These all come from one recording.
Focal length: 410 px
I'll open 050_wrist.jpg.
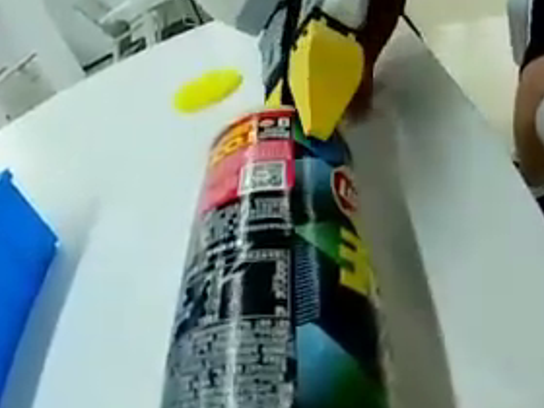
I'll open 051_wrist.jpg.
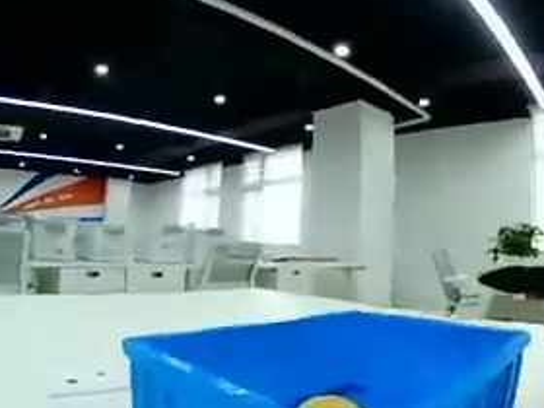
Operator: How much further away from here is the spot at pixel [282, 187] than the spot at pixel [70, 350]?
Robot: Depth difference is 5.650 m.
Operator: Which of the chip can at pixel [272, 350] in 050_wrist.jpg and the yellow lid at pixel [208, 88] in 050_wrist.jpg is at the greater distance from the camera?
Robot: The yellow lid is deeper.
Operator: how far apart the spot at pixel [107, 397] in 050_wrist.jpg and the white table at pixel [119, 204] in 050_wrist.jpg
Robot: Roughly 0.159 m.
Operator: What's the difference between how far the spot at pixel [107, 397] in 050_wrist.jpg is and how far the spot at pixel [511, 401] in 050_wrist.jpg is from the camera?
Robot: Around 0.058 m, I think.
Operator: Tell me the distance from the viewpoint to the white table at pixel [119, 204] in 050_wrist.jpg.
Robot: About 0.294 m.
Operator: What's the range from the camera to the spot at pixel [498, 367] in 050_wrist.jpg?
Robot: About 0.121 m from the camera.
